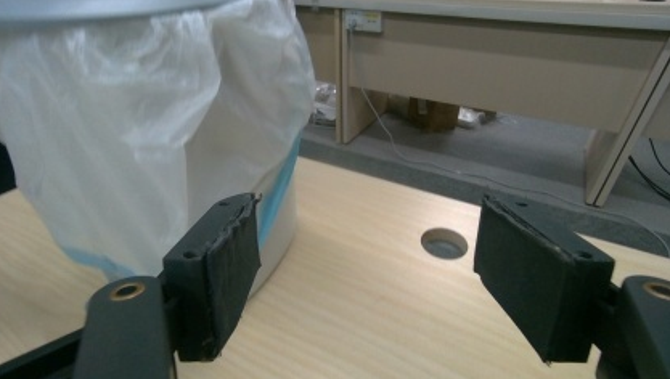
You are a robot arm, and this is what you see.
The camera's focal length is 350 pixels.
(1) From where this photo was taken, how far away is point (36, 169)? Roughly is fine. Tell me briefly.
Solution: 20 cm or so.
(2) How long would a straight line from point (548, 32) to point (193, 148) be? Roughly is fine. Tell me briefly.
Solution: roughly 139 cm
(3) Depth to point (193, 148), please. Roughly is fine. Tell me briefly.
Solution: Somewhere near 19 cm.
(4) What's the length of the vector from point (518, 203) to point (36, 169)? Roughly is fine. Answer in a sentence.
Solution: I'd say 25 cm.
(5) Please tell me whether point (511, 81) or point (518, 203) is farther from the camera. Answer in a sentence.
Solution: The farther one is point (511, 81).
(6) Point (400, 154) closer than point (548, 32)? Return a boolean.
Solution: false
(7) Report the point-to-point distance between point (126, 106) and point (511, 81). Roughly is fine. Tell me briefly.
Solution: About 146 cm apart.
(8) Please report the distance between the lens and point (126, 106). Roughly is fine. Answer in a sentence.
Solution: Its depth is about 17 cm.
